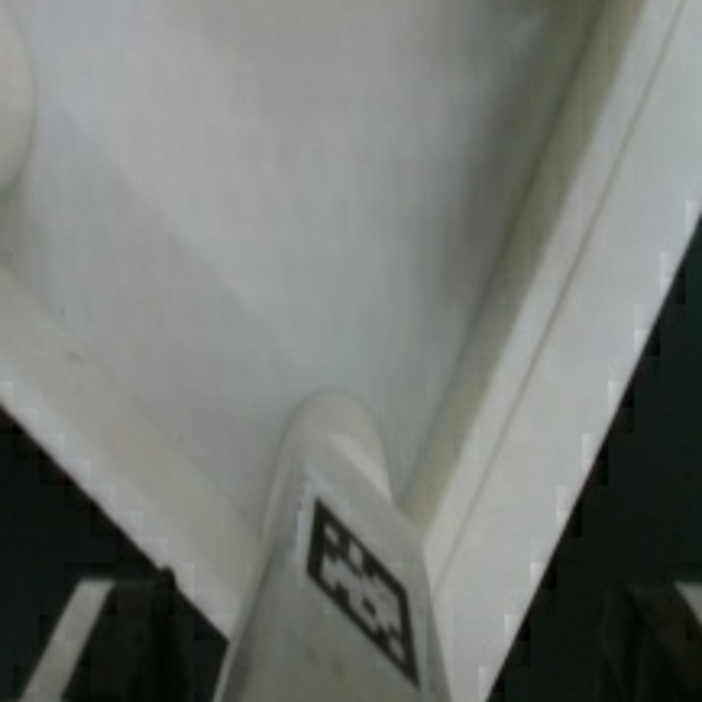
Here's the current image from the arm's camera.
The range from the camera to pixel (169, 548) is 128 millimetres.
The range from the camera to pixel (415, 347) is 151 millimetres.
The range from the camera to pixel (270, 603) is 69 millimetres.
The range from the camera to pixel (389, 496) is 128 millimetres.
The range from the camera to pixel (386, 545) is 103 millimetres.
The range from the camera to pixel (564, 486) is 127 millimetres.
